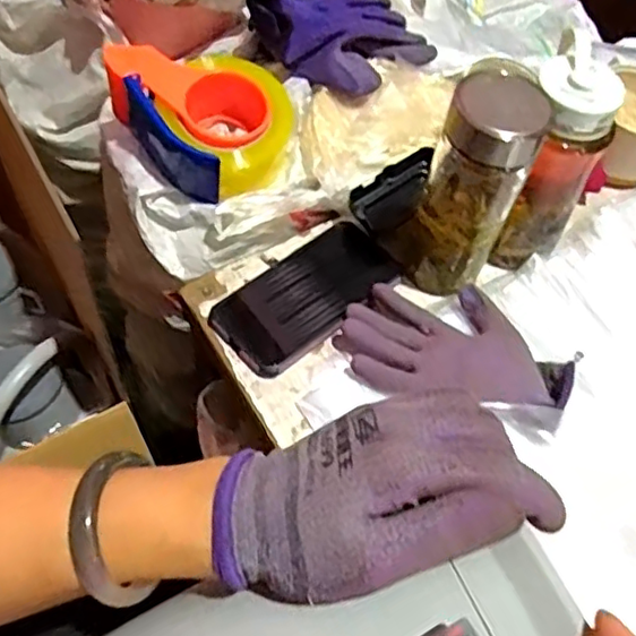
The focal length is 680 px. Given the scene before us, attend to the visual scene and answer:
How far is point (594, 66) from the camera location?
50.5 centimetres

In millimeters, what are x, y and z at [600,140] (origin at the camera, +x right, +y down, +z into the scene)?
(218, -137, 516)

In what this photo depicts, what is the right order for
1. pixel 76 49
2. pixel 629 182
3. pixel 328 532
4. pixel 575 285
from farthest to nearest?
pixel 76 49 > pixel 629 182 > pixel 575 285 > pixel 328 532

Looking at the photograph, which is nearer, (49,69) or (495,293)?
(495,293)

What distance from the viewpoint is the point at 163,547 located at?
0.298 m

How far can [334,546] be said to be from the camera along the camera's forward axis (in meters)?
0.271

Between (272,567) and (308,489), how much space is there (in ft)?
0.123

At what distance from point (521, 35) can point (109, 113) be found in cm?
51.7

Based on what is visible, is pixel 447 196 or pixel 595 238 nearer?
pixel 447 196

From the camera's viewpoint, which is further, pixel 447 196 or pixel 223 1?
pixel 223 1

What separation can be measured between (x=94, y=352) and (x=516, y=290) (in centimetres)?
52.0

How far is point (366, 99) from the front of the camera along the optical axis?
657 millimetres

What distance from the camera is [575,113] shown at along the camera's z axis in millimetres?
496

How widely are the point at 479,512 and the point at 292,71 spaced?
1.686 feet

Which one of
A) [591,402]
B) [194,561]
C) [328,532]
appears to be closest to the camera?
[328,532]

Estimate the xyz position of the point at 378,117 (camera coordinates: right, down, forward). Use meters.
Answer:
(0.060, -0.197, 0.660)

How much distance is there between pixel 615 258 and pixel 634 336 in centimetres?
7.5

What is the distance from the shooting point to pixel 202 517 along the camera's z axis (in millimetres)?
300

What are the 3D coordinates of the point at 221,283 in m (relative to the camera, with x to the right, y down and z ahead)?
(-0.085, -0.031, 0.598)

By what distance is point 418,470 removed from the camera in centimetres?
27.1

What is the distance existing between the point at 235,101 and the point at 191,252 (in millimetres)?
149

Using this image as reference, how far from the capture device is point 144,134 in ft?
2.171

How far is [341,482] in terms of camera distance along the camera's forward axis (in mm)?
276
